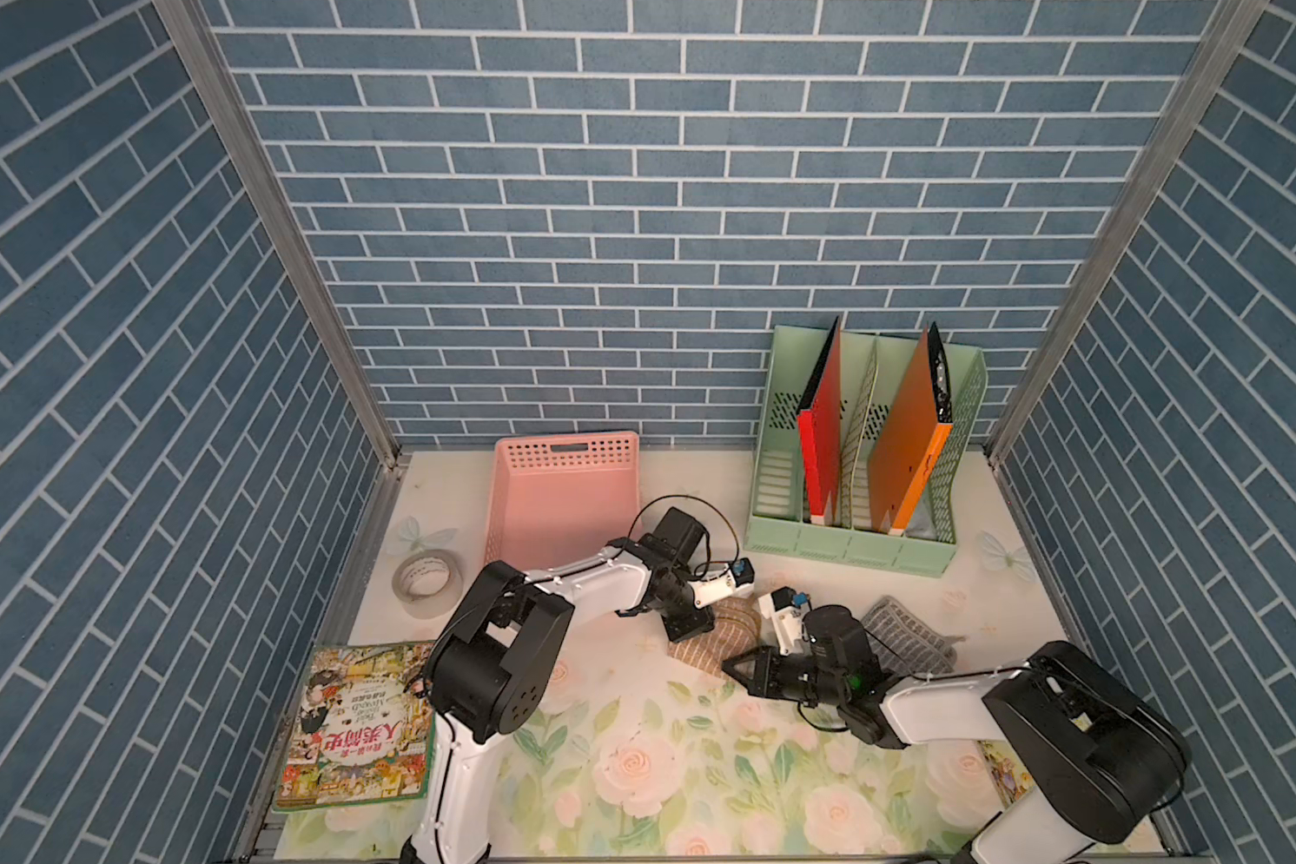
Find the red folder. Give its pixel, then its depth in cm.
(819, 412), 88.8 cm
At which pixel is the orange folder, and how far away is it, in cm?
(907, 448), 86.5 cm
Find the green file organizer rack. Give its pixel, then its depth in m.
(872, 368), 1.051 m
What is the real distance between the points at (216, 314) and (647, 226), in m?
0.576
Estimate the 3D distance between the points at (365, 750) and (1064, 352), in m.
1.239
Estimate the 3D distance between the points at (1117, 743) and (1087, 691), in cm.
4.0
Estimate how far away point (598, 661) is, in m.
0.962
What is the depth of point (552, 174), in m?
0.874
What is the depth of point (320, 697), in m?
0.904
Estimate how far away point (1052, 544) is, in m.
1.115
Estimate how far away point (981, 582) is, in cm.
106.8
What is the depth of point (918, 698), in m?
0.635
